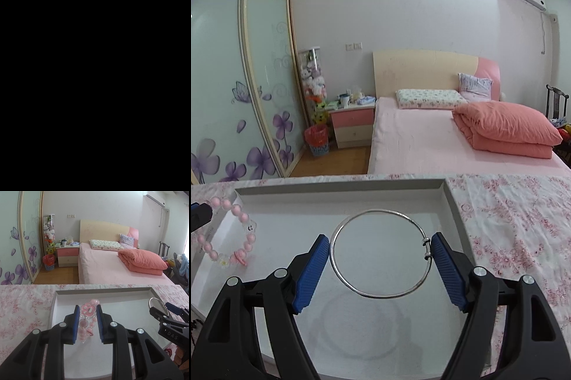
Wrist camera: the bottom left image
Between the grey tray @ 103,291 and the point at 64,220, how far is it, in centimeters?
198.8 centimeters
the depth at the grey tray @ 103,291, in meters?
0.251 meters
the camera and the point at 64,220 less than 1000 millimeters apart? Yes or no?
no
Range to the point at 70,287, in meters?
0.287 meters
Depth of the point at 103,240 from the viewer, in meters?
1.792 meters
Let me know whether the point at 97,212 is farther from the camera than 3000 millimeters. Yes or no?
no
